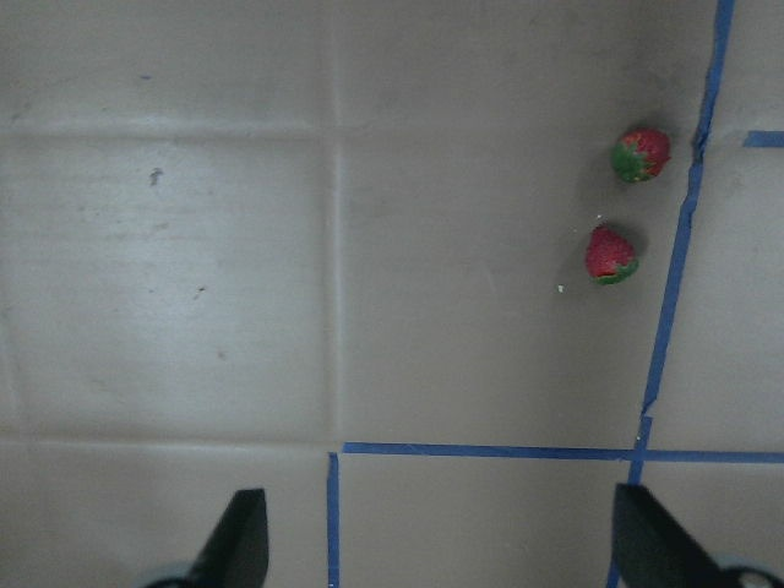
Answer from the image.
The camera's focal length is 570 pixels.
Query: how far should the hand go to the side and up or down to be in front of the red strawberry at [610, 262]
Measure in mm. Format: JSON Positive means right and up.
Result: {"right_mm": 125, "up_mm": 59}
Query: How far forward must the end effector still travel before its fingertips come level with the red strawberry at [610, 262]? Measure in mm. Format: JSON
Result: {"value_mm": 207}
